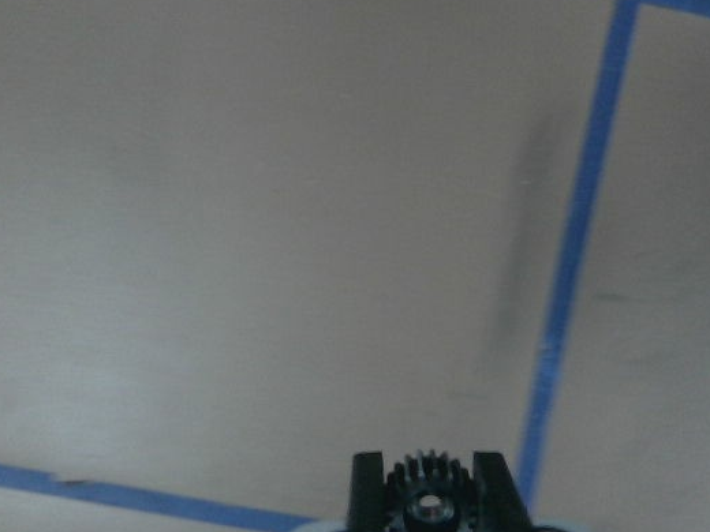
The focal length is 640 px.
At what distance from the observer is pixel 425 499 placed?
13.6 cm

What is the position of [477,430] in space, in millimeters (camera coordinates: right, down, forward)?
(51, 68, 261)

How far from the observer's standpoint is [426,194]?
248mm

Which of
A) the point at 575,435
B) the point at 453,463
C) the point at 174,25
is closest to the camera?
the point at 453,463

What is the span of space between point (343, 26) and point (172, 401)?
0.162 meters

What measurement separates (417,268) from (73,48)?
0.507 feet

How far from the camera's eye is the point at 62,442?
0.863 ft

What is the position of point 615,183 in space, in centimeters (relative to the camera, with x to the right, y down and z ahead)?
(10.3, -3.3, 24.7)

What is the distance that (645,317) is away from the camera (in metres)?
0.254

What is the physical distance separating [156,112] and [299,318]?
3.80 inches

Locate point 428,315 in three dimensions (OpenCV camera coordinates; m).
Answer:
(0.029, 0.020, 0.255)

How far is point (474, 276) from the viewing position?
252mm

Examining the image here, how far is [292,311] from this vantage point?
25.5 centimetres

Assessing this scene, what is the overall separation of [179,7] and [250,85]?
0.038 metres

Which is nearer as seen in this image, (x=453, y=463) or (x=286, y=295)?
(x=453, y=463)

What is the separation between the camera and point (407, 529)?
0.133 m

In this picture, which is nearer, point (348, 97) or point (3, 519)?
point (348, 97)

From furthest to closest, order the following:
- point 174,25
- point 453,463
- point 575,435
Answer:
point 575,435
point 174,25
point 453,463

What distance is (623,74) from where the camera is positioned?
0.241 m

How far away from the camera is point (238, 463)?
0.264 meters

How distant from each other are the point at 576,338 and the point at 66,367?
20.6 centimetres

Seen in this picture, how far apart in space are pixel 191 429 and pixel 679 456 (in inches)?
8.00

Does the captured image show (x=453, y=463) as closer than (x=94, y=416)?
Yes
